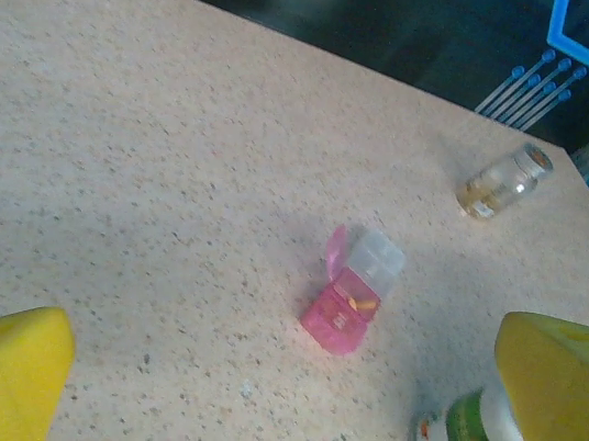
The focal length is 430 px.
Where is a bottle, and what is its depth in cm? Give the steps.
Location: (510, 178)
Edge pixels: (463, 207), (546, 156)
Apparent size = sqrt((546 - 463)^2 + (207 - 156)^2) = 97 px
True size ≈ 10.1 cm
Distance = focal length * true size / apparent size = 430 * 10.1 / 97 = 44.8 cm
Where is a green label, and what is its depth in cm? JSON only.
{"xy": [464, 419], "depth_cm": 25.9}
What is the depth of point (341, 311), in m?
0.304
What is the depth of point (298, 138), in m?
0.434
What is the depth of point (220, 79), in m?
0.433
